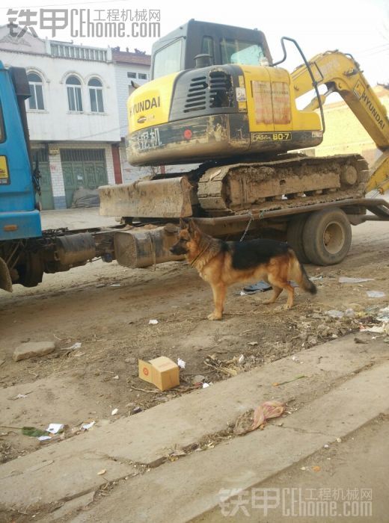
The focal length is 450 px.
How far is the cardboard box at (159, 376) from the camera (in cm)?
352.7
